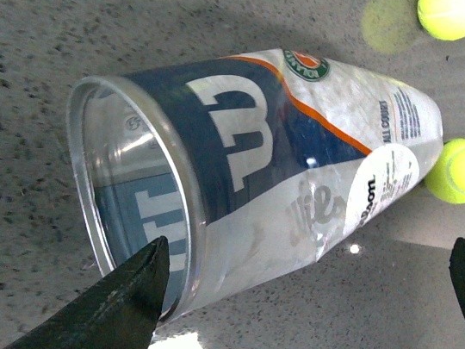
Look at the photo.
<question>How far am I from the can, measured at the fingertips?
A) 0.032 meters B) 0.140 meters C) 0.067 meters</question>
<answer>A) 0.032 meters</answer>
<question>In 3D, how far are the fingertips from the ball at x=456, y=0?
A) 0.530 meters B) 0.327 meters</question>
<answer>B) 0.327 meters</answer>
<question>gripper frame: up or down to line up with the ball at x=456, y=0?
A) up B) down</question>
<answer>A) up</answer>
